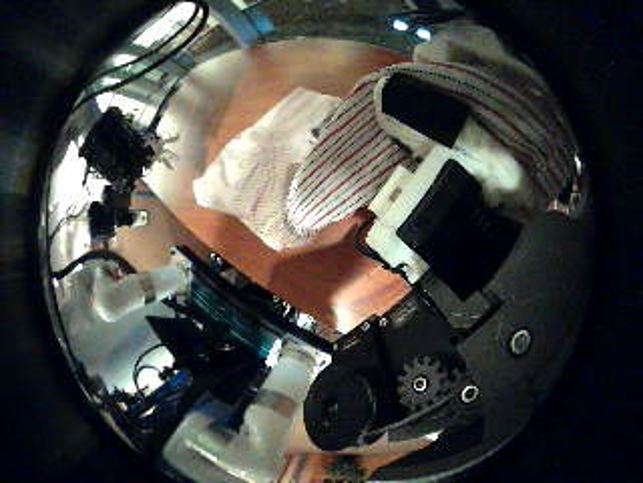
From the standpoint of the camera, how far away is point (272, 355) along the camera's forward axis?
1.081ft

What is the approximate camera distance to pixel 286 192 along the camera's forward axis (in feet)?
0.73

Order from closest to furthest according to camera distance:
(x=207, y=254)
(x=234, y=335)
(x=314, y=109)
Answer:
1. (x=314, y=109)
2. (x=234, y=335)
3. (x=207, y=254)

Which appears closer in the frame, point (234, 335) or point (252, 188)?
point (252, 188)

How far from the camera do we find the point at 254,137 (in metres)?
0.22

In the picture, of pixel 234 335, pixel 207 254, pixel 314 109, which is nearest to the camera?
pixel 314 109

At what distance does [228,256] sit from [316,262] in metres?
0.18

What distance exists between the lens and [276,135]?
218 millimetres

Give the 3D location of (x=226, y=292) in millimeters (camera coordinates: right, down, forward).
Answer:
(-245, 149, 360)

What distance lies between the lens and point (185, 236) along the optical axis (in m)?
1.30

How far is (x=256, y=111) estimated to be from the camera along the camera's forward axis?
246mm

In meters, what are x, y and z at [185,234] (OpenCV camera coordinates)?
(-1.387, -0.034, 1.294)

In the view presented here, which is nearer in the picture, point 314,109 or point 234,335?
point 314,109

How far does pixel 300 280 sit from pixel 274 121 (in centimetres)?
28.2

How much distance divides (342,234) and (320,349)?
0.28 m

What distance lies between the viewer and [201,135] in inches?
11.19

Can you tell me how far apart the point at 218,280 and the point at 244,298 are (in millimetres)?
97

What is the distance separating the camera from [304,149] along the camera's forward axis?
0.21 m

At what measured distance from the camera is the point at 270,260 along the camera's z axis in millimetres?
258

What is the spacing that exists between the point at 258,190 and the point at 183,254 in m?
0.39

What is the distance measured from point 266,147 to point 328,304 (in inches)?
11.09

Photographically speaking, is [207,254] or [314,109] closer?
[314,109]

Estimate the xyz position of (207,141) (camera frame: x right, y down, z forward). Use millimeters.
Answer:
(-265, -234, 280)
